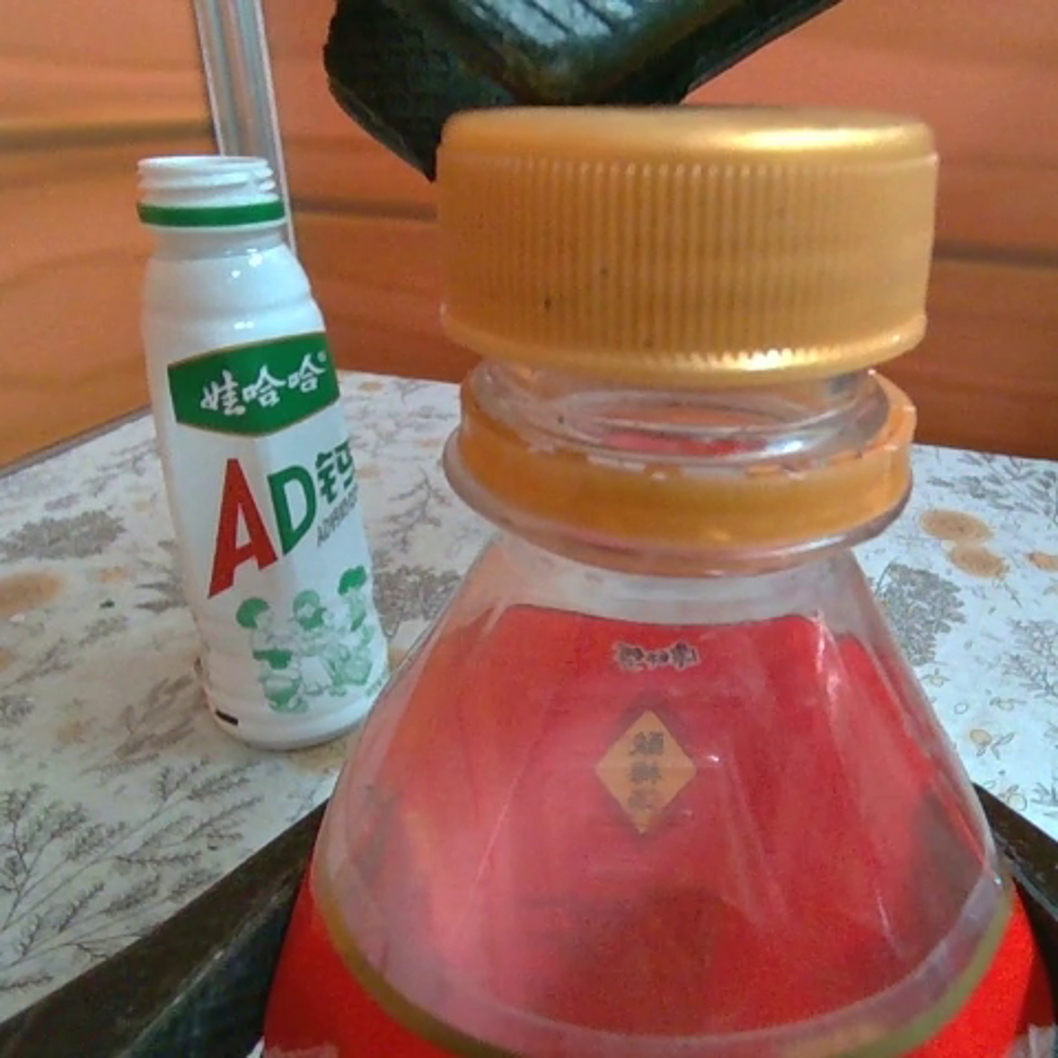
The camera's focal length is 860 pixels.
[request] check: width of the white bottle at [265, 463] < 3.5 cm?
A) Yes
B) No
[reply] B
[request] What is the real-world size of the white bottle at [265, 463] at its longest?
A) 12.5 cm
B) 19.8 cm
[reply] B
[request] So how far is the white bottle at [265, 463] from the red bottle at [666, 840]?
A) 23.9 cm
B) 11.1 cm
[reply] A
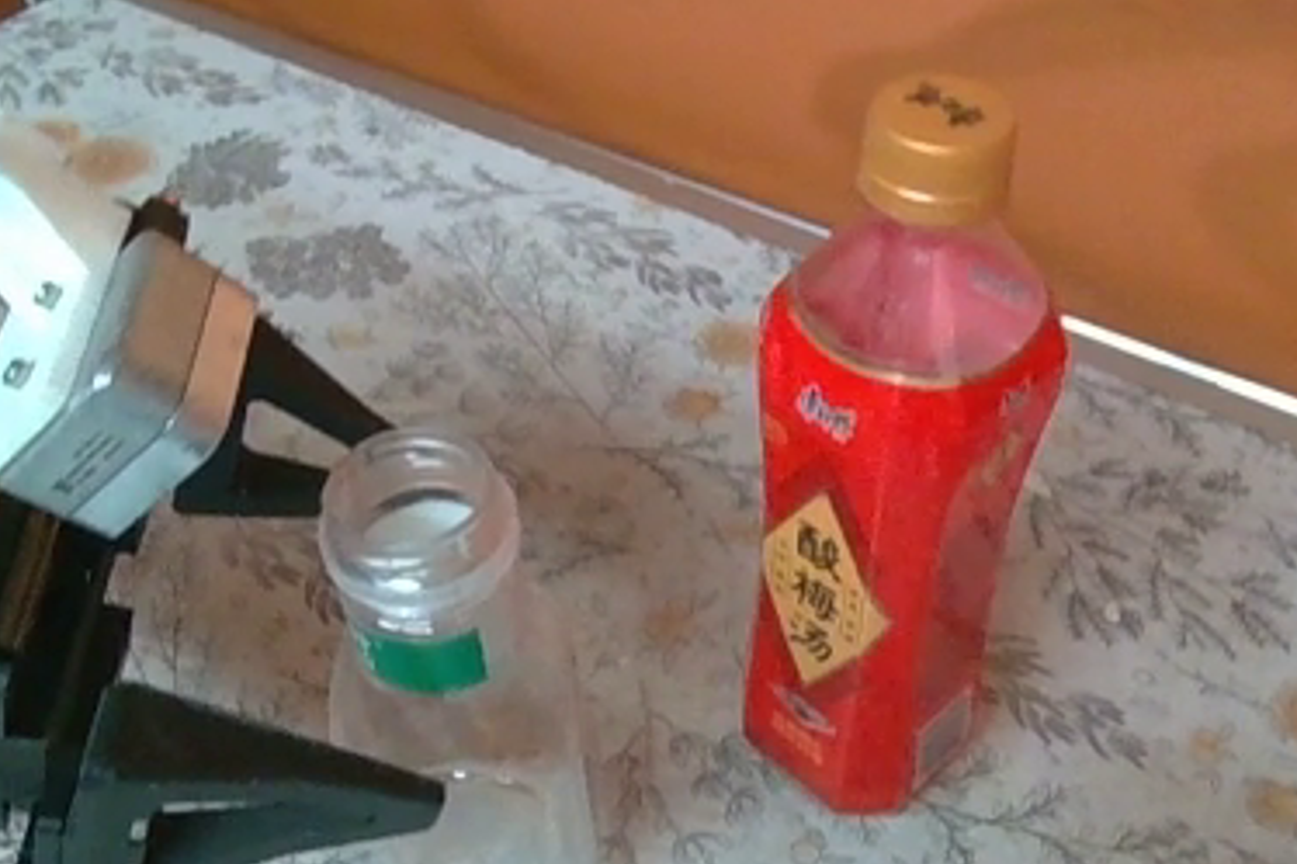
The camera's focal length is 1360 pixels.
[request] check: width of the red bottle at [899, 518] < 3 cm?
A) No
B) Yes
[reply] A
